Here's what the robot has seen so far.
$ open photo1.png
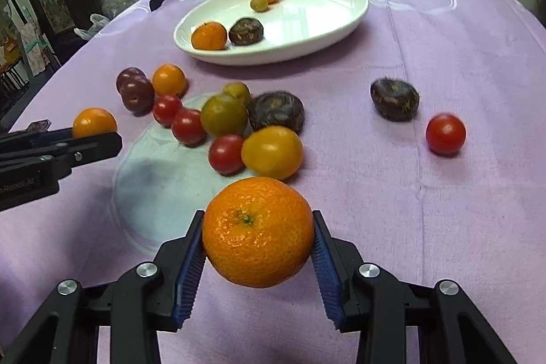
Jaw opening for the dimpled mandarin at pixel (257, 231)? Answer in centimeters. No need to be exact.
4
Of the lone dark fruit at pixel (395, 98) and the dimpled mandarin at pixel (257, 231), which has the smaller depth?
dimpled mandarin
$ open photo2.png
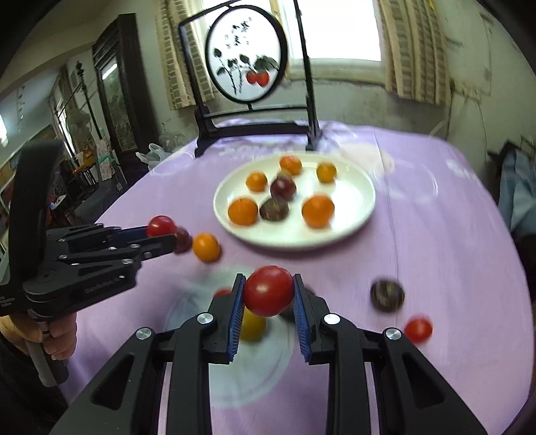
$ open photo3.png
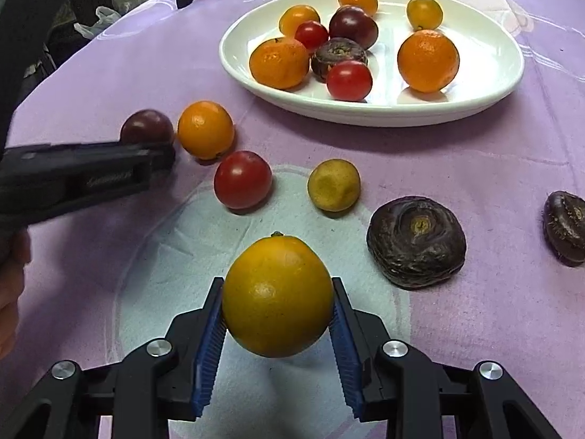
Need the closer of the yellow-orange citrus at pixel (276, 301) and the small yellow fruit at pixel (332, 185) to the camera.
yellow-orange citrus
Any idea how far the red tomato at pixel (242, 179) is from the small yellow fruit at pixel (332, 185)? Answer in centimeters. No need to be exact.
5
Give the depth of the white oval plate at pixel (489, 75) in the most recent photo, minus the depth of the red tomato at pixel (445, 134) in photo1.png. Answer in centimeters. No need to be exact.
5
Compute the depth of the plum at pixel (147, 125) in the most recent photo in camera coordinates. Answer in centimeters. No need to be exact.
20
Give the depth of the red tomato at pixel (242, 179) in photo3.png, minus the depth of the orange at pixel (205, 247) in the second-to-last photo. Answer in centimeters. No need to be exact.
-9
